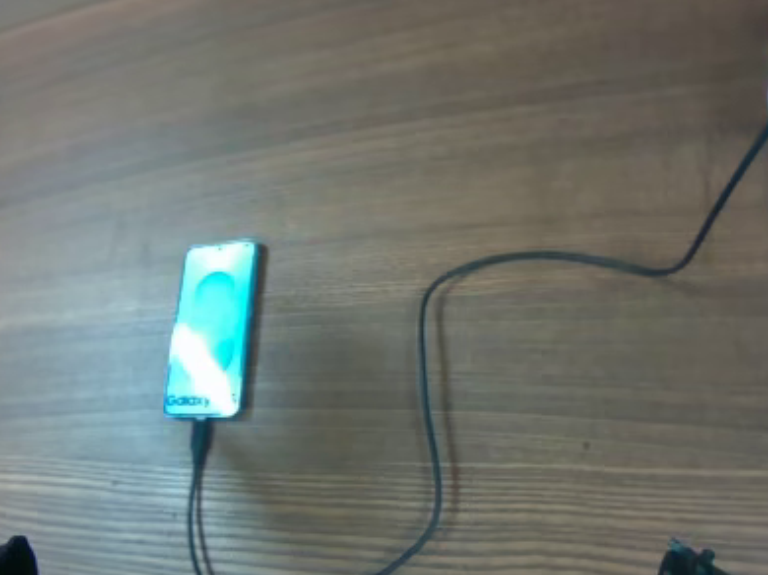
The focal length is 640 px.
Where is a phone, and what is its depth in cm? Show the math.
Position in the image: (205, 384)
Edges: (201, 415), (221, 245)
Size in the image = √((221 − 201)² + (415 − 245)²) = 171 px
Actual size ≈ 14.3 cm
Depth = focal length × actual size ÷ size in the image = 640 × 14.3 ÷ 171 = 53.5 cm
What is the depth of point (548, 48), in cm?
49.5
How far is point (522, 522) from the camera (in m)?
0.398
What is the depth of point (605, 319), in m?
0.417
